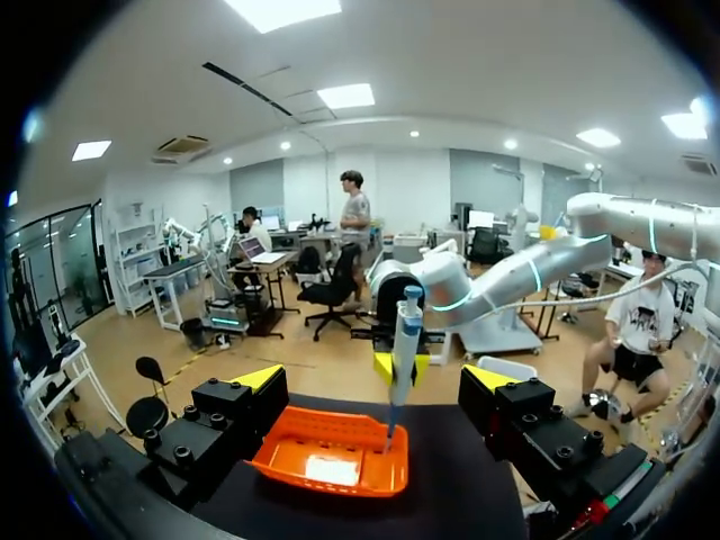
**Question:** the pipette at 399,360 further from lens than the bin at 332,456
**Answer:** Nope.

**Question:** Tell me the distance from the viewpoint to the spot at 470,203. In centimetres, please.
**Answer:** 466.8 centimetres.

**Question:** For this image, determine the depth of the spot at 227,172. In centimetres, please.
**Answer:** 507.6 centimetres.

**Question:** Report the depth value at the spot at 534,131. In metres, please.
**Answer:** 2.554 metres.

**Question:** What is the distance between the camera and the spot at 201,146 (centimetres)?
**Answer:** 279.3 centimetres.

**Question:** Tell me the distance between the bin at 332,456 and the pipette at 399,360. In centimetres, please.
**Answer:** 33.3 centimetres.

